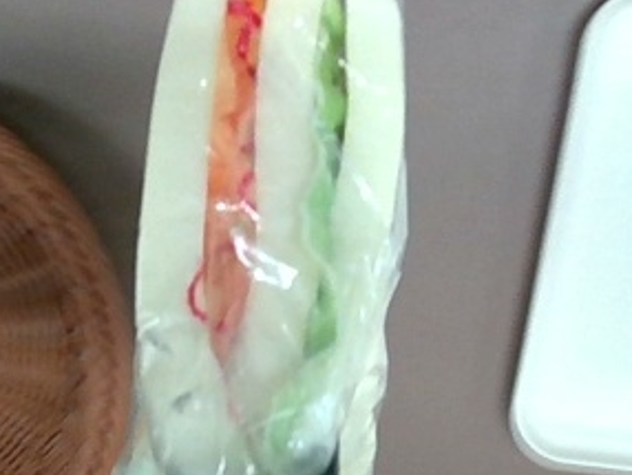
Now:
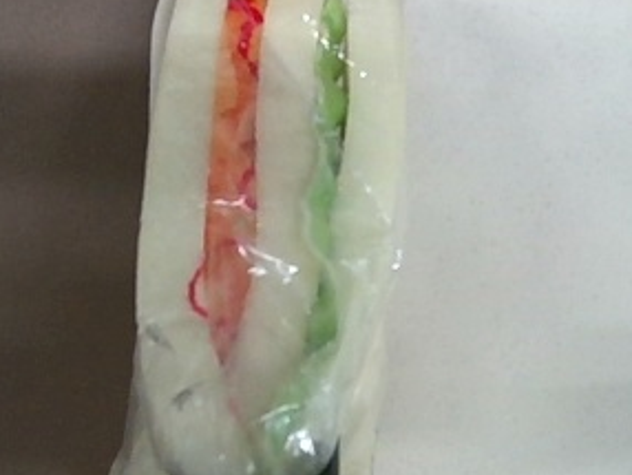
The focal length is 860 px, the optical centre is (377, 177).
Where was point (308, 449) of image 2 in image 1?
moved
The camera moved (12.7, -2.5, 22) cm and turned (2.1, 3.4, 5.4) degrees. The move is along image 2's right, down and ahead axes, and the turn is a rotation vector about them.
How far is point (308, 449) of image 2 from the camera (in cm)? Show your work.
Match in image 1: it moved, so can't triangulate
Depth ≈ 13.2 cm
